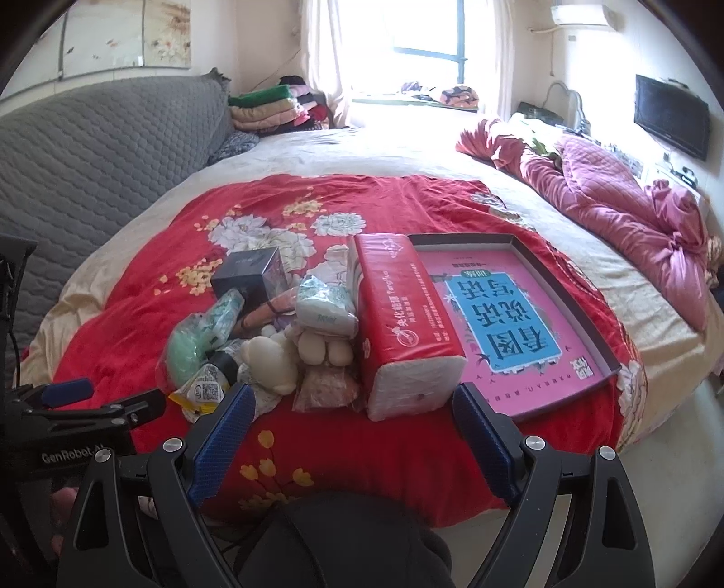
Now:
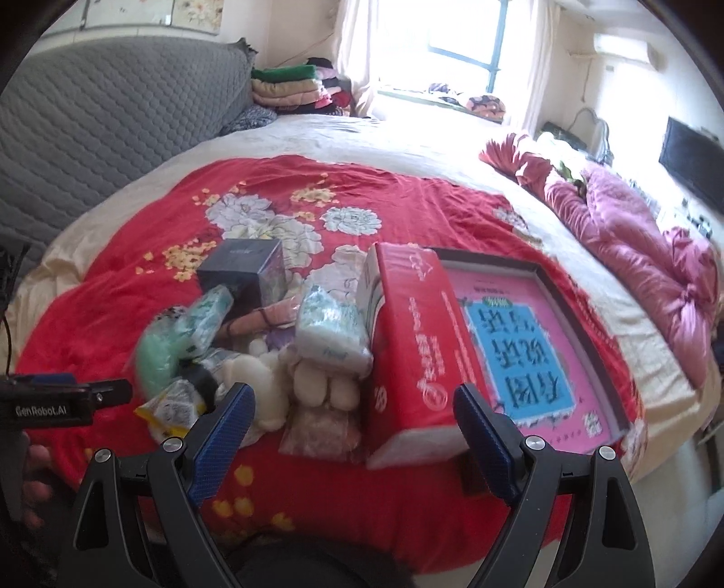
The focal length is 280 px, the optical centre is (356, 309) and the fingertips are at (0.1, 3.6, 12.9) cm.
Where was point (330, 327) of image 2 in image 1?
[320, 299]
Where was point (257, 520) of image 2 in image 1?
[280, 480]
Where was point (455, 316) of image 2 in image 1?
[424, 281]
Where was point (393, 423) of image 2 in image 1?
[377, 362]
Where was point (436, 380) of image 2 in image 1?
[408, 327]
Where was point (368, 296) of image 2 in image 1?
[352, 278]
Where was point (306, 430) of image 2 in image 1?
[312, 386]
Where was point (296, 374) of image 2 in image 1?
[300, 342]
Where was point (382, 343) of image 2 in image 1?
[364, 309]
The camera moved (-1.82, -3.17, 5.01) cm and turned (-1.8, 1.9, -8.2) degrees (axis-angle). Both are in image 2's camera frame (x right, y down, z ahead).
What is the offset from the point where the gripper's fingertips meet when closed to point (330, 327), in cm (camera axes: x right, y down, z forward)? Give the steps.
Match in image 1: (320, 299)
Lens distortion: small
Without the rotation = (320, 299) rotated by (1.8, -1.9, 8.2) degrees = (313, 284)
Disparity in y = 284 − 327 = -43 px
Pixels from centre = 284 − 309 = -25 px
Depth = (focal length × move down − pixels from centre × move ahead) / disparity = (280 × (-3.17) − (-25) × 5.01) / (-43) = (-887.6 − (-125.25)) / (-43) = -762.35 / (-43) = 17.7 cm
Right of the camera = (x − centre x) × depth / focal length = (330 − 356) × 17.7 / 280 = -1.6 cm
Down from the camera = (y − centre y) × depth / focal length = (327 − 309) × 17.7 / 280 = 1.1 cm
Offset = (right, down, depth) − fingertips = (-1.6, 1.1, 17.7) − (0.1, 3.6, 12.9) = (-1.7, -2.5, 4.8) cm
Between the fingers? no
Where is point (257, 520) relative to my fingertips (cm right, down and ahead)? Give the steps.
Match in image 1: (280, 480)
Lens distortion: too large to triangulate
Depth by eye ≈ 16.3 cm
Right of the camera ≈ -7.8 cm
Down from the camera ≈ 16.6 cm
Offset = (right, down, depth) − fingertips = (-7.8, 16.6, 16.3) − (0.1, 3.6, 12.9) = (-7.9, 13.0, 3.4) cm
Between the fingers? no
